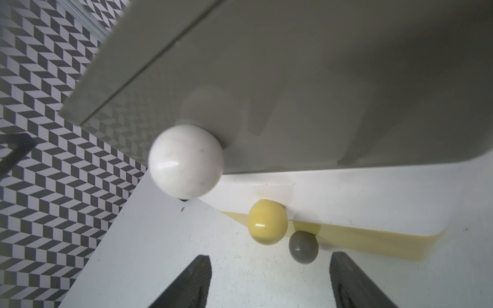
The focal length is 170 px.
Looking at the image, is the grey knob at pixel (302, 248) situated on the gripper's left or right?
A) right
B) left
A
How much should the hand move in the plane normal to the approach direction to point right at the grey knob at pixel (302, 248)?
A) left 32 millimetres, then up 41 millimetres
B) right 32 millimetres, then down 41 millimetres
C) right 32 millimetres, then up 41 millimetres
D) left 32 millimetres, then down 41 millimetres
B
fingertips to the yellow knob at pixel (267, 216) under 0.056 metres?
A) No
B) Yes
B
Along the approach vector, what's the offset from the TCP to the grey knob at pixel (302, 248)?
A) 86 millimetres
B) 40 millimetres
B
